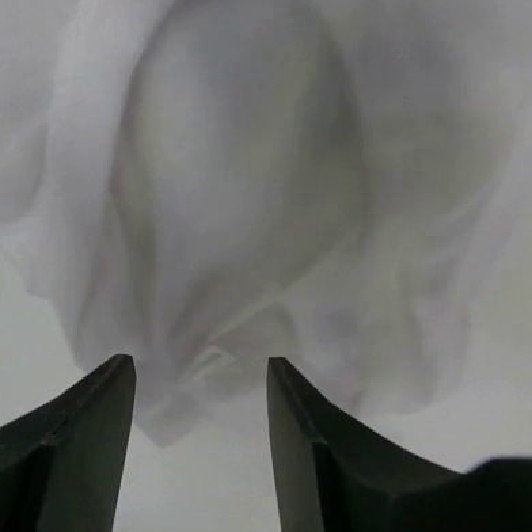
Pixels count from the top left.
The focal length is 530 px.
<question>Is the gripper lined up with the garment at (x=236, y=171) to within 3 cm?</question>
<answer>No</answer>
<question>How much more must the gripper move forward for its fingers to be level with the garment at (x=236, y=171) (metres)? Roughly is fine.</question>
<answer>About 0.03 m</answer>
